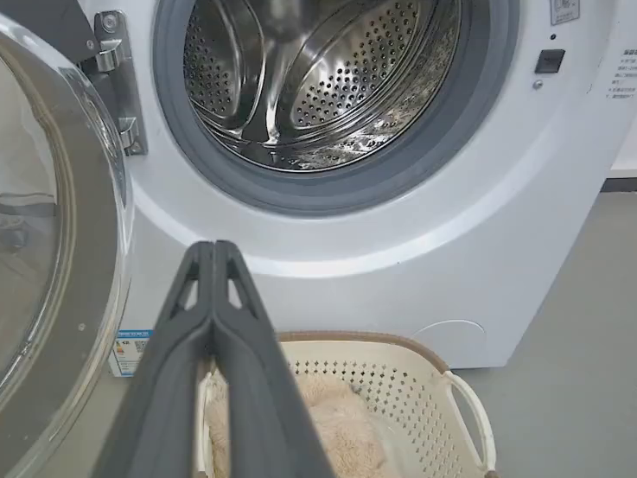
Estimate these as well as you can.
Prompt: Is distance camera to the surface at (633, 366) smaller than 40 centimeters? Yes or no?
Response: No.

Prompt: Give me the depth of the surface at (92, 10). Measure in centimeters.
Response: 33.4 centimeters.

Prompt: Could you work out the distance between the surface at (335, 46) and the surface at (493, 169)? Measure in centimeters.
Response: 36.4 centimeters.

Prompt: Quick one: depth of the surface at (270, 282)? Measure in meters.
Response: 0.534 meters.

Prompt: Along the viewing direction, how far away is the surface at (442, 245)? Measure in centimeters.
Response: 54.1 centimeters.

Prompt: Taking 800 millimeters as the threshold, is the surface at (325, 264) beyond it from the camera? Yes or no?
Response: No.

